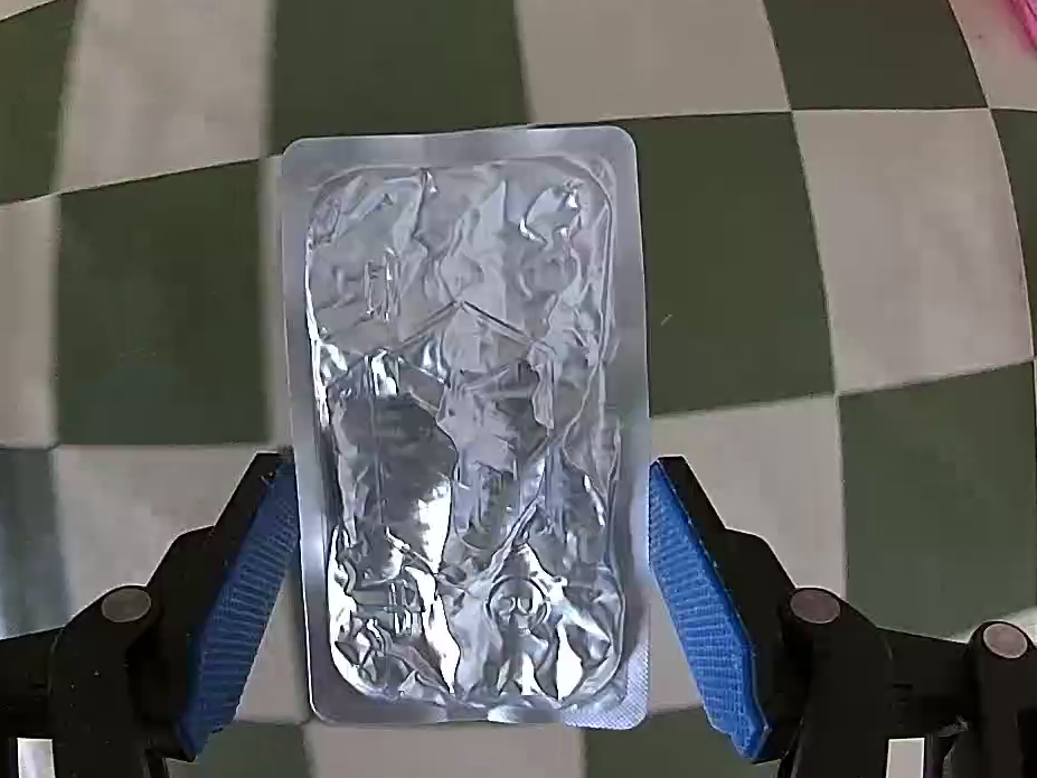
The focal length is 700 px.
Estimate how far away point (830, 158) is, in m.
0.180
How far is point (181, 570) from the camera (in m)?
0.080
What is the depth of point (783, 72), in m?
0.184
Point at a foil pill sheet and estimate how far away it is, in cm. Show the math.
Position in the image: (469, 416)
Edges: (290, 438), (649, 425)
Size in the image = √((649 − 290)² + (438 − 425)²) = 359 px
Physical size ≈ 6.5 cm
Distance = focal length × physical size / size in the image = 700 × 6.5 / 359 = 12.7 cm
